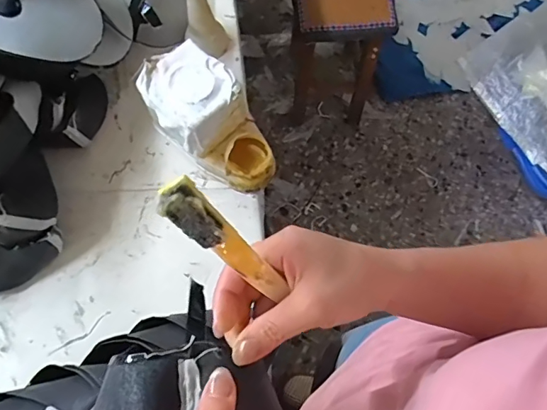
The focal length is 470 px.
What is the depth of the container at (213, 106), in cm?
68.2
